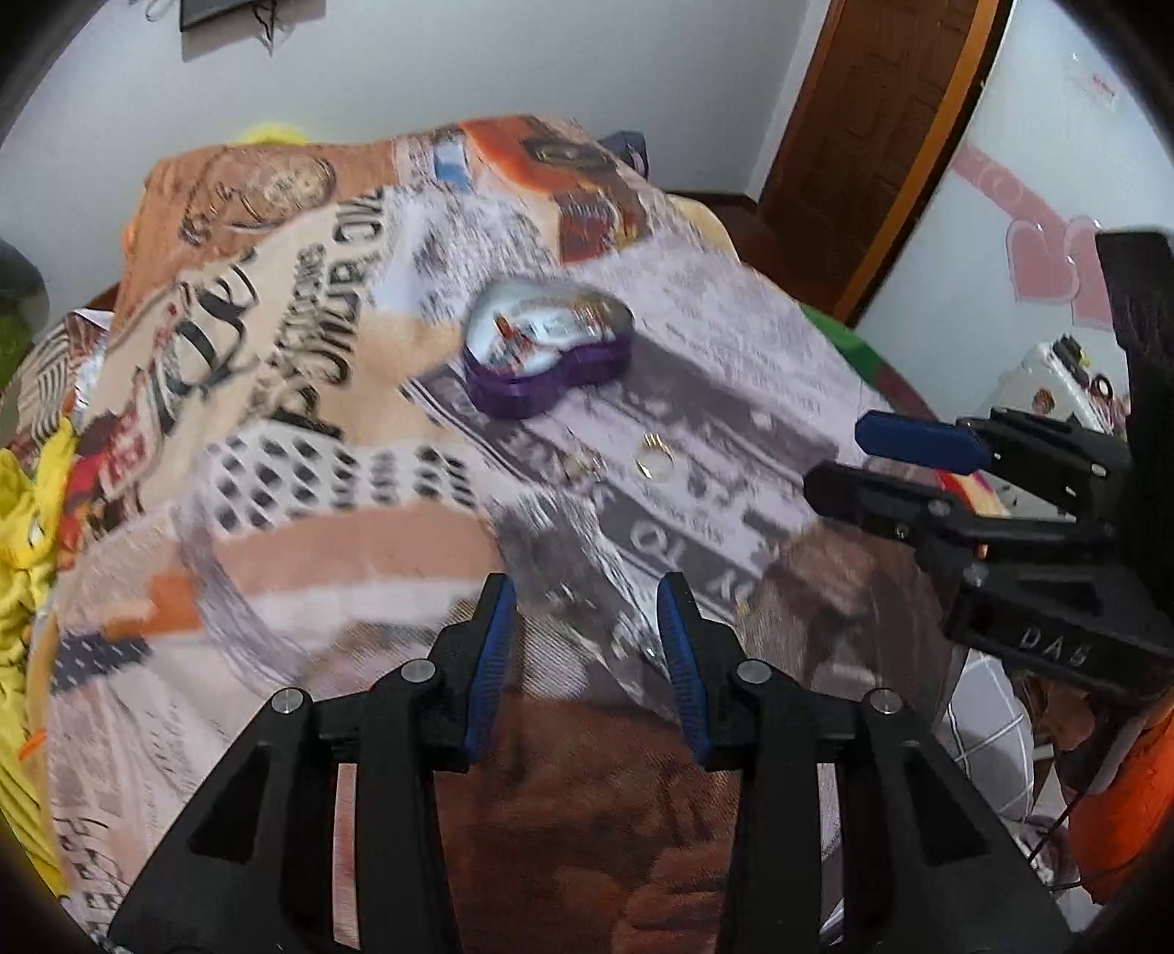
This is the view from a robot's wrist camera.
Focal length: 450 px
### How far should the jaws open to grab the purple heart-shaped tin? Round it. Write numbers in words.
Ten centimetres.

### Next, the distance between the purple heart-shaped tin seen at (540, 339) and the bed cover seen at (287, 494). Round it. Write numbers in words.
Sixteen centimetres.

